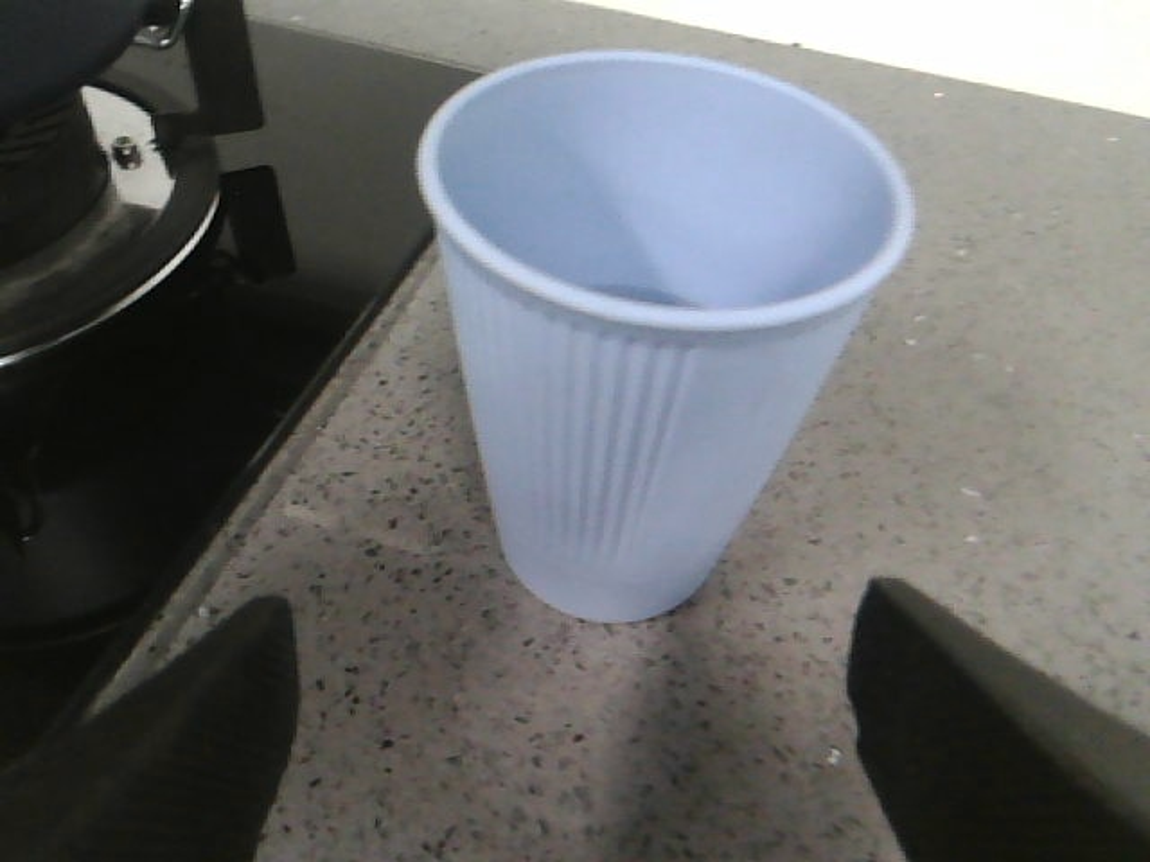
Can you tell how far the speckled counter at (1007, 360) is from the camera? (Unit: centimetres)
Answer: 28.5 centimetres, roughly.
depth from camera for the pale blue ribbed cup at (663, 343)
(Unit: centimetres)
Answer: The pale blue ribbed cup at (663, 343) sits about 12.8 centimetres away.
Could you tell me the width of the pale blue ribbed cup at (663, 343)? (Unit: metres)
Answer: It measures about 0.078 metres.
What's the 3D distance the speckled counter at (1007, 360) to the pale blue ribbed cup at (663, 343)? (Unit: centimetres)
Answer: 20.1 centimetres
